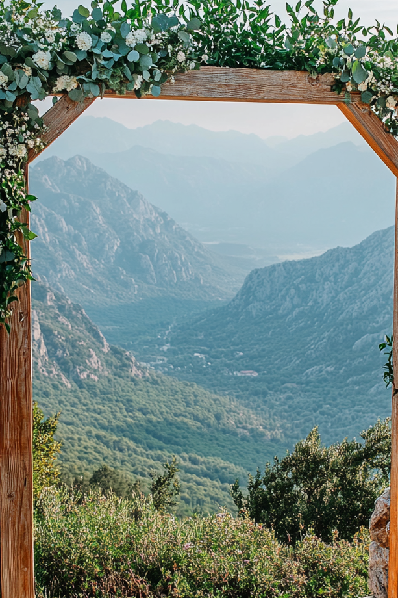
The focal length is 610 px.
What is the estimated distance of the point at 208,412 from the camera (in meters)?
32.5

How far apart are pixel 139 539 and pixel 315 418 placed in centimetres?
2768

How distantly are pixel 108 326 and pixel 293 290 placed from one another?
1432cm

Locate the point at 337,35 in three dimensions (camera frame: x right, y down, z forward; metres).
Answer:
(0.66, -1.24, 2.96)

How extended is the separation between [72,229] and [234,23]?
182ft

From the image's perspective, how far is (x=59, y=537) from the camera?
176 inches

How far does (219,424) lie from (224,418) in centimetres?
52

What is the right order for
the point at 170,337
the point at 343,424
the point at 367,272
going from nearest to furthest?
1. the point at 343,424
2. the point at 367,272
3. the point at 170,337

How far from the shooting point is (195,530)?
501cm

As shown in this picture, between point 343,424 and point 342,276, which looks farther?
point 342,276

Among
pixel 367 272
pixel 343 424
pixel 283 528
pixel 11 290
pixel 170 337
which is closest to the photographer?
pixel 11 290

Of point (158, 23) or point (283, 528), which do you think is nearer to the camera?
point (158, 23)

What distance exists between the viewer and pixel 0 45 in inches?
102

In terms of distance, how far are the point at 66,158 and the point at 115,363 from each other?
44392mm

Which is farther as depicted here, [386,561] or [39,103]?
[386,561]

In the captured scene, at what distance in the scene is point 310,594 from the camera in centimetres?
428

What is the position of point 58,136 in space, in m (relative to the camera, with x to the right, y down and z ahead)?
(-0.64, -0.73, 2.85)

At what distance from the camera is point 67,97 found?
9.01ft

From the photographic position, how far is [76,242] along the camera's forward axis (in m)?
55.2

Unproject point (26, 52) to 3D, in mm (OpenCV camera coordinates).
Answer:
(-719, -1020, 2632)

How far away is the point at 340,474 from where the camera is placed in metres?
7.28

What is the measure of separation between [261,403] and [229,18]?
32771 millimetres

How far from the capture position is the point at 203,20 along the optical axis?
2.84 meters
